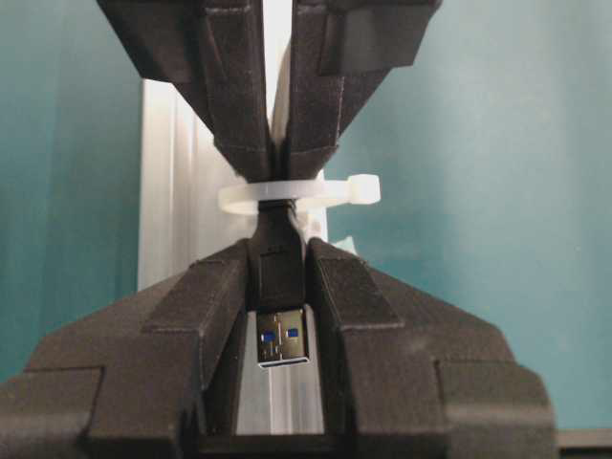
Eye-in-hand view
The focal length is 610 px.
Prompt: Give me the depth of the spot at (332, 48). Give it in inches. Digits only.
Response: 4.0

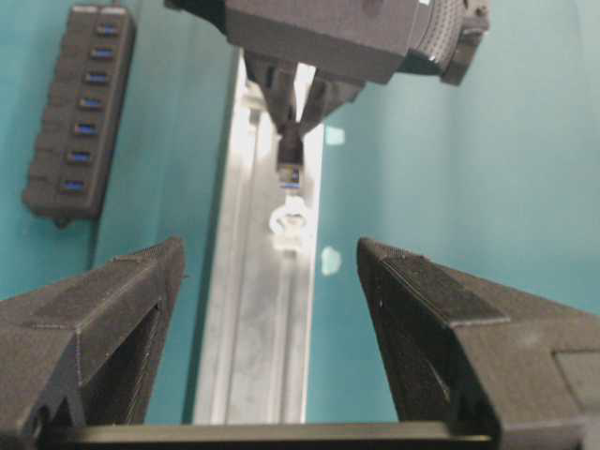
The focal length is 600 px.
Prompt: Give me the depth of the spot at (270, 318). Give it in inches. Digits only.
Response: 13.5

